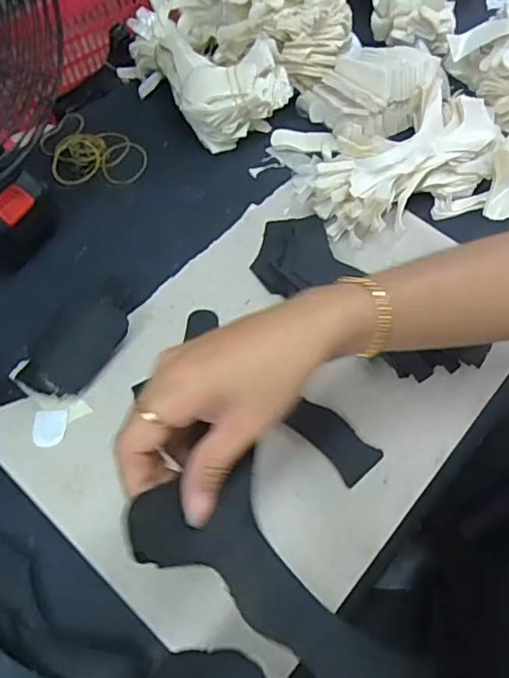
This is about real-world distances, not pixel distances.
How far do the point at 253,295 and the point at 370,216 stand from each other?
0.415 ft

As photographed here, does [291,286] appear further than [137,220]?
No

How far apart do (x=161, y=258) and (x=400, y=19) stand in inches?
14.82

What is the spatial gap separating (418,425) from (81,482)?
24.8 cm

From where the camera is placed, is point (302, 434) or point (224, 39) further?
point (224, 39)

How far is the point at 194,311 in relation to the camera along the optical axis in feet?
1.55

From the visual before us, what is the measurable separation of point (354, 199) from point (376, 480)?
241 millimetres

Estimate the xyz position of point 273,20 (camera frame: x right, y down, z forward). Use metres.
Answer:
(0.019, -0.311, 0.532)

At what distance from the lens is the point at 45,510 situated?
40.0 cm

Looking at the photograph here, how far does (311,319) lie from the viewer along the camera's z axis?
29.0 cm

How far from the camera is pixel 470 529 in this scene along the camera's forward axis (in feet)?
1.56

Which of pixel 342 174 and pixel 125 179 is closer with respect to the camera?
pixel 342 174

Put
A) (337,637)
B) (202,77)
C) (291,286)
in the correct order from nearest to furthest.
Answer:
(337,637), (291,286), (202,77)

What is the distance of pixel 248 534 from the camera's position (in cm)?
30.0

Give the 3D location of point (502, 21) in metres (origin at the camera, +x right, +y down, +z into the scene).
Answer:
(0.246, -0.316, 0.523)

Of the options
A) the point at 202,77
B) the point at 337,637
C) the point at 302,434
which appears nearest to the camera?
the point at 337,637

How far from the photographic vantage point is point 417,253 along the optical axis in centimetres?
50.0

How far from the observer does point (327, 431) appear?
16.29 inches

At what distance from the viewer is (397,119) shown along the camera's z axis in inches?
21.61

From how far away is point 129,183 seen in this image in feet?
1.80

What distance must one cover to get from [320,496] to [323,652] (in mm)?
126

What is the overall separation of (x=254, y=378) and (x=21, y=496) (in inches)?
8.96

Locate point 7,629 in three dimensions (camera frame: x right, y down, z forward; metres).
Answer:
(-0.150, 0.177, 0.360)
